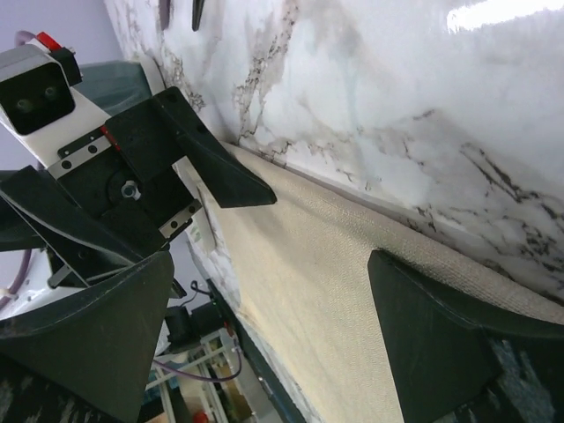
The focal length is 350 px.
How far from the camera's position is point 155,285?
13.0 centimetres

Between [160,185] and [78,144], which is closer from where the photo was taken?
[78,144]

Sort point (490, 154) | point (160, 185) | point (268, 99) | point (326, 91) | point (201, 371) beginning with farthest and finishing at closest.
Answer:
point (201, 371) > point (160, 185) > point (268, 99) > point (326, 91) > point (490, 154)

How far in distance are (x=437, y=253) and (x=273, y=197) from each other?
0.132 meters

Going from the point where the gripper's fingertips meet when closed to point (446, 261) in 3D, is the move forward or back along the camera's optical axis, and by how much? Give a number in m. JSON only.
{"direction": "back", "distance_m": 0.040}

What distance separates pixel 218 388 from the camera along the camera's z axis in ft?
9.181

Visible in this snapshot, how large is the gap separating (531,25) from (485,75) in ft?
0.044

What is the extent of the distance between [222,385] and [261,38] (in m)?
3.078

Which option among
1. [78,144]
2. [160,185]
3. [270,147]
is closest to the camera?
[270,147]

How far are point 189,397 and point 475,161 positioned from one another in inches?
123.37

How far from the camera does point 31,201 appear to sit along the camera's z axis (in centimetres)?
19.7

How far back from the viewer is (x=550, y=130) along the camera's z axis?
75mm

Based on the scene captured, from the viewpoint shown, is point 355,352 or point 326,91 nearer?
point 326,91

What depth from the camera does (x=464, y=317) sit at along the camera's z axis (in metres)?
0.077

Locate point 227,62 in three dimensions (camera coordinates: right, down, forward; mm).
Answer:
(-37, -99, 225)

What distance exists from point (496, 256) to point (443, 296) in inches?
0.83

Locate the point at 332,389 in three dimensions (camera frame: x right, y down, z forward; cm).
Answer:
(3.8, 14.0, 27.2)

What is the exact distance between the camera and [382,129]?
0.395 ft

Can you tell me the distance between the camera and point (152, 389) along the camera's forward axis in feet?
9.004

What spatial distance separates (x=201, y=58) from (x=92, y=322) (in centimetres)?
23.7

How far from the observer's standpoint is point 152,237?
257 millimetres

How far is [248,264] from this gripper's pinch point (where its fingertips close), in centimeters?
22.1

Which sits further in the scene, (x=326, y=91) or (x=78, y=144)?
(x=78, y=144)

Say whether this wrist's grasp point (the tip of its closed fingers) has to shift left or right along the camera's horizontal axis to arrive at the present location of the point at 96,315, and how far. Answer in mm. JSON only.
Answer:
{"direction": "left", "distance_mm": 43}

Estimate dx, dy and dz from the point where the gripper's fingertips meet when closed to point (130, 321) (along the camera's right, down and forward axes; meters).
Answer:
(-0.042, 0.014, -0.041)

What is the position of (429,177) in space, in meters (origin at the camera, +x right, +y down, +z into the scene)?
(0.046, -0.011, 0.110)

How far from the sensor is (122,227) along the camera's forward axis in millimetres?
245
